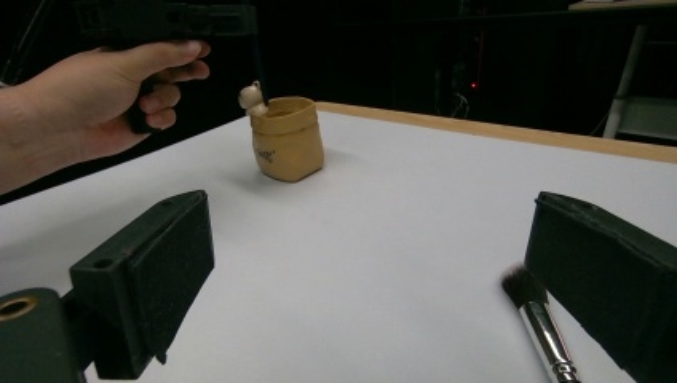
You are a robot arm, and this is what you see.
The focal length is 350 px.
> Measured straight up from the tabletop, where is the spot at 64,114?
0.123 m
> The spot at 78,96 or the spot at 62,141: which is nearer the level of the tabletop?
The spot at 62,141
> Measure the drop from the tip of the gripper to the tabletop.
0.111 m
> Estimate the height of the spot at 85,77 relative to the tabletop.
0.145 m
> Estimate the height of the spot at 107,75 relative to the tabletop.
0.144 m
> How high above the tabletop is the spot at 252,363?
0.000 m
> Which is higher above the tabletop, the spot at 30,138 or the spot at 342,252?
The spot at 30,138
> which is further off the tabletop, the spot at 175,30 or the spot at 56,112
The spot at 175,30
